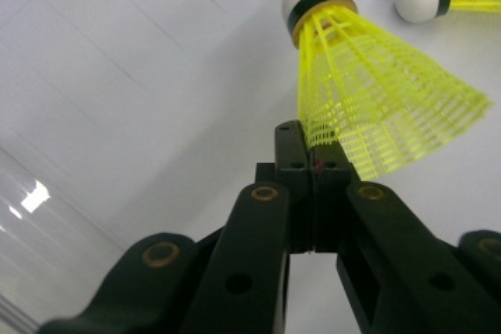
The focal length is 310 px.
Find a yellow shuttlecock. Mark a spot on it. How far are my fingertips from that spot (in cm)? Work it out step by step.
Where the fingertips would meet: at (298, 152), depth ≈ 10.8 cm
Yellow shuttlecock: at (385, 104), depth ≈ 9.5 cm
Ahead = object depth - fingertip depth = 9.5 - 10.8 = -1.3 cm
Right of the fingertips ≈ 2.7 cm
Down from the fingertips ≈ -1.5 cm
Distance = sqrt(ahead^2 + right^2 + down^2) = sqrt((-1.3)^2 + 2.7^2 + (-1.5)^2) = 3.4 cm
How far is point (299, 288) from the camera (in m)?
0.169
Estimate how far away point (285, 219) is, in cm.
7.1
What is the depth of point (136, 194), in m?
0.160
